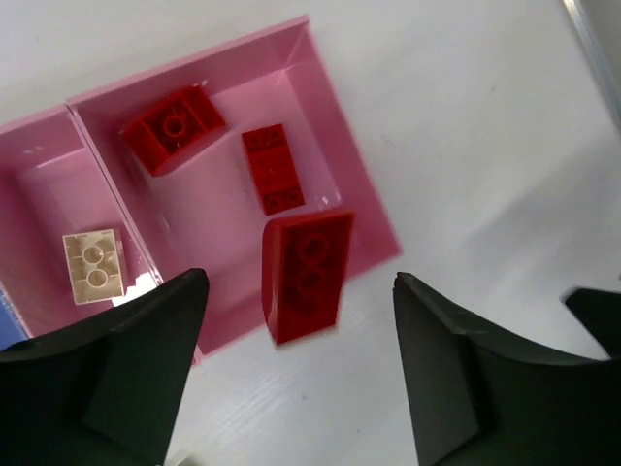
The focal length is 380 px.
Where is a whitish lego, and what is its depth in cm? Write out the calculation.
Position in the image: (93, 265)
Edge pixels: (90, 231), (101, 301)
Span in the image = sqrt((101 - 90)^2 + (301 - 231)^2) = 71 px
Actual span: about 4.9 cm
Distance = focal length * actual span / span in the image = 380 * 4.9 / 71 = 26.2 cm
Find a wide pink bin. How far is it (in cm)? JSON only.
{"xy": [340, 146], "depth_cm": 27.2}
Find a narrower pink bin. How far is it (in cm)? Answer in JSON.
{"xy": [39, 194], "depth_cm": 26.4}
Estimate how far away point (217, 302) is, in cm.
29.8
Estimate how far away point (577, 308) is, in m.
0.206
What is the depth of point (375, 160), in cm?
32.8
